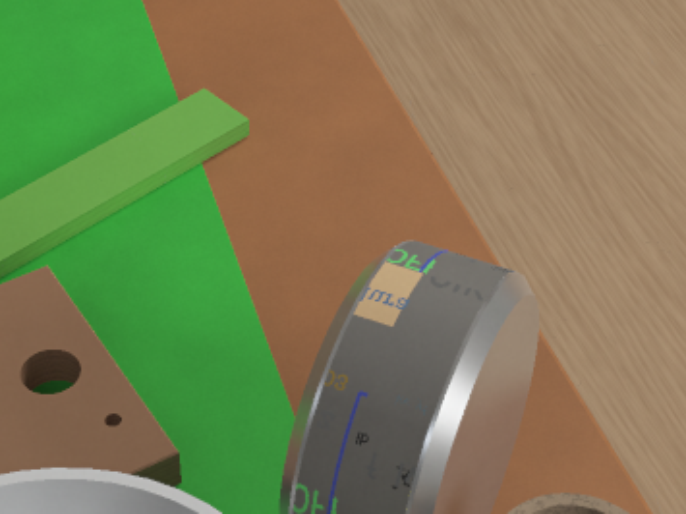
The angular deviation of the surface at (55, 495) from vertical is 3°.
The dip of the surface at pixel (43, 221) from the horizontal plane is 1°.
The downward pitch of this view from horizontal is 44°.
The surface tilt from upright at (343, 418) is 47°.
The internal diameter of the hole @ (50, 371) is 0.017 m.
